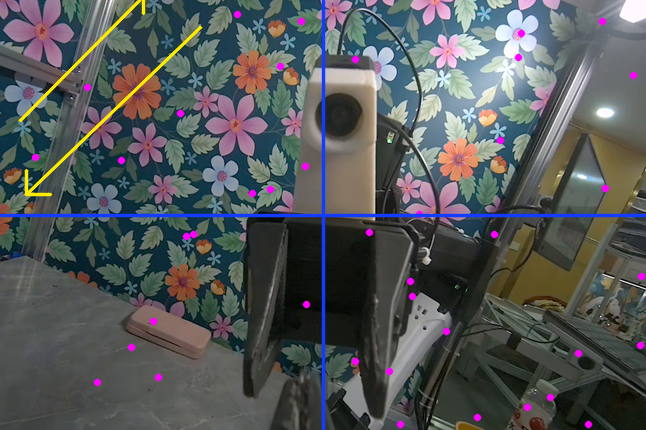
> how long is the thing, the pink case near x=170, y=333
17.1 centimeters
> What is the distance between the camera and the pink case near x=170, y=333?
64.7 centimeters
